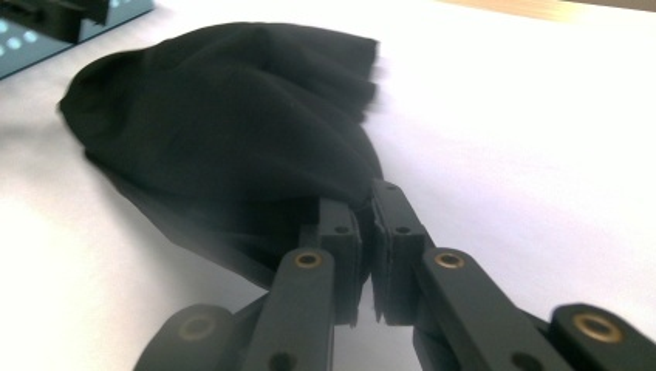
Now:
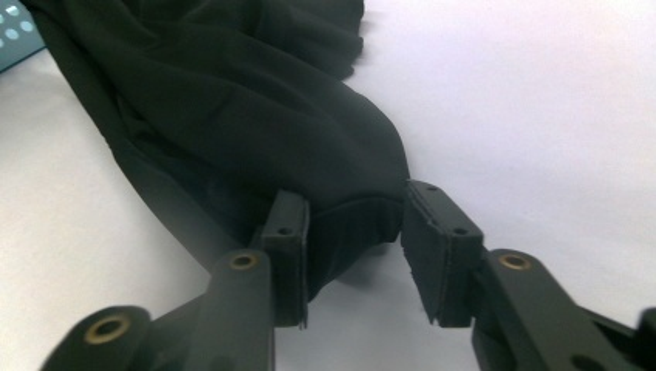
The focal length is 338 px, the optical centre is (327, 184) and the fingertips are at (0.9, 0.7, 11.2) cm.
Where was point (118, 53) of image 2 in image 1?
[139, 93]
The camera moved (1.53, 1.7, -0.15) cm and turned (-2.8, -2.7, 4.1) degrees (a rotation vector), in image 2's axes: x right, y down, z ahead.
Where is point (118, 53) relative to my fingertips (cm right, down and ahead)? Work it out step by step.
Match in image 1: (139, 93)
Lens distortion: small
With the camera's turn undone = (139, 93) rotated by (2.8, 2.7, -4.1) degrees = (151, 91)
Parallax in y = 91 - 53 = 38 px
Pixels from centre = 91 - 184 = -93 px
Depth = (focal length * move down - pixels from centre * move ahead) / parallax = (338 * 1.7 - (-93) * (-0.15)) / 38 = (574.6 - 13.95) / 38 = 560.65 / 38 = 14.8 cm
Right of the camera ≈ -9.3 cm
Down from the camera ≈ -5.8 cm
Offset = (right, down, depth) - fingertips = (-9.3, -5.8, 14.8) - (0.9, 0.7, 11.2) = (-10.2, -6.5, 3.6) cm
Would closing now pinch that exact spot? no
